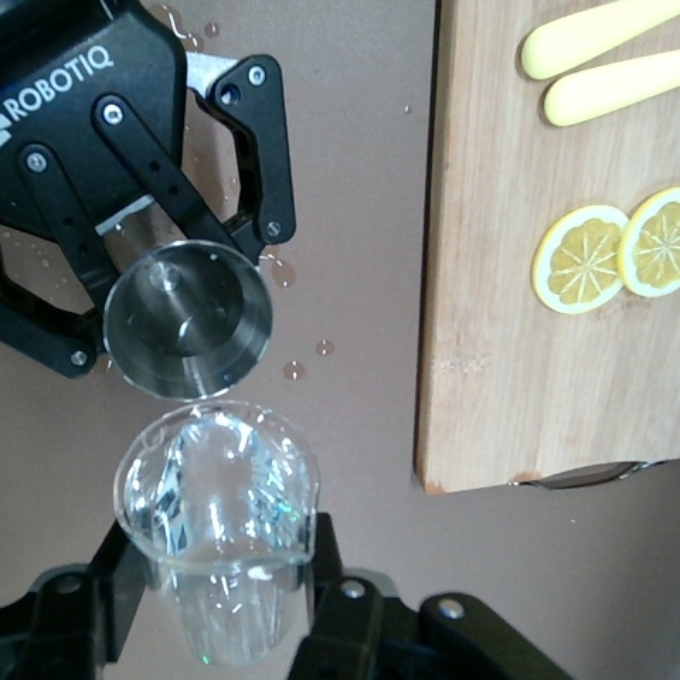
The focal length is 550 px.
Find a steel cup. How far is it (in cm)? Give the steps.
Location: (189, 339)
Edge pixels: (104, 320), (272, 320)
Apparent size = 272 - 104 = 168 px
Real size ≈ 4.6 cm
Depth = focal length * real size / apparent size = 550 * 4.6 / 168 = 15.1 cm
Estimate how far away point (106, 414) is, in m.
0.31
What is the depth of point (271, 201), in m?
0.16
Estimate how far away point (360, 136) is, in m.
0.27
